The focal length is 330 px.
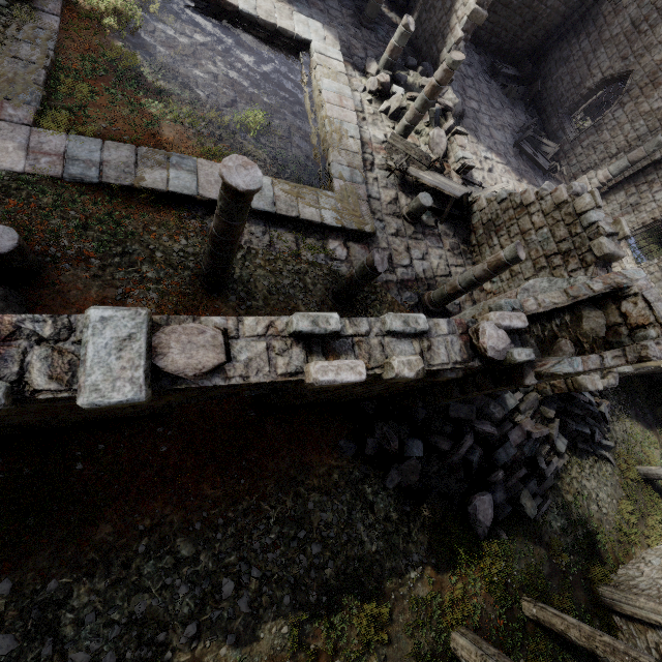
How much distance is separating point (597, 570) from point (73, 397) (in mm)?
13381

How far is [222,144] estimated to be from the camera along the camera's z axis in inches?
386

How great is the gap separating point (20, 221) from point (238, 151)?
581cm

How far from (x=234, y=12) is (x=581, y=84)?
18.6 metres

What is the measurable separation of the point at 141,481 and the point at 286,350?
4437 millimetres

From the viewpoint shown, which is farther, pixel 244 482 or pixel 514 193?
pixel 514 193

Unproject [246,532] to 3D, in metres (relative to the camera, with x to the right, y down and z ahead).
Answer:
(-1.60, 3.81, 6.27)

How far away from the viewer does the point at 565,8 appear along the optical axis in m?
18.1

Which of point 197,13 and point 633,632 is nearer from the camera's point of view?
point 633,632

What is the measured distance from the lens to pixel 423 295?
11031mm

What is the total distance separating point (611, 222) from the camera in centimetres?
921

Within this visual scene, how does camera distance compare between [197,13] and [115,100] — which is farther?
[197,13]

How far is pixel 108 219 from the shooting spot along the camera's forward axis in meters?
7.36

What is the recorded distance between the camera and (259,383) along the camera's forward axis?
3.38 meters

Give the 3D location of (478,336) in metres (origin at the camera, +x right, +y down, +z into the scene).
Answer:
(2.02, 0.08, 4.54)

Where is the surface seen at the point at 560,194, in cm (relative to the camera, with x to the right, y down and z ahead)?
(689, -409, 996)

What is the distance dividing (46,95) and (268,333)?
9239mm

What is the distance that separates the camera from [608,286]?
4.72 m

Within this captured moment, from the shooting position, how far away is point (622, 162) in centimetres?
1611

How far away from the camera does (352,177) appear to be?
36.3 ft

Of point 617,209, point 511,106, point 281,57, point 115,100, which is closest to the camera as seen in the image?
point 115,100

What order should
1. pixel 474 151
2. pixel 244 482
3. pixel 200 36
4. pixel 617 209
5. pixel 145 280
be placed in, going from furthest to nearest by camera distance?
pixel 617 209 → pixel 474 151 → pixel 200 36 → pixel 145 280 → pixel 244 482

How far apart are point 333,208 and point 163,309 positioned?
18.9 ft
